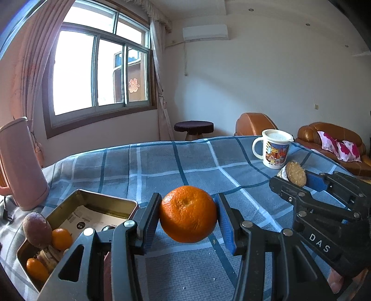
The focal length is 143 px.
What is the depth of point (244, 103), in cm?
217.9
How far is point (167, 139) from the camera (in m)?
2.52
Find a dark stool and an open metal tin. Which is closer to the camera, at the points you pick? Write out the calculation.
Dark stool: at (193, 127), depth ≈ 202.9 cm
Open metal tin: at (92, 201), depth ≈ 22.0 cm
Depths: 22.0 < 202.9
Answer: open metal tin
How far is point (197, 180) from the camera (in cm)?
32.6
